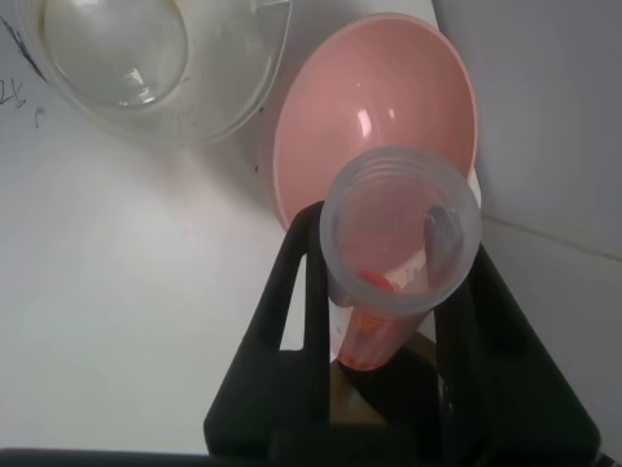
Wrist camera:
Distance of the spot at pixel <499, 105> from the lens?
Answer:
32.7 centimeters
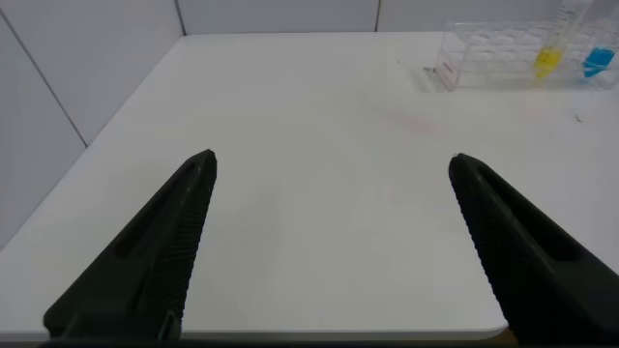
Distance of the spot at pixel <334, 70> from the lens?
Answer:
50.2 centimeters
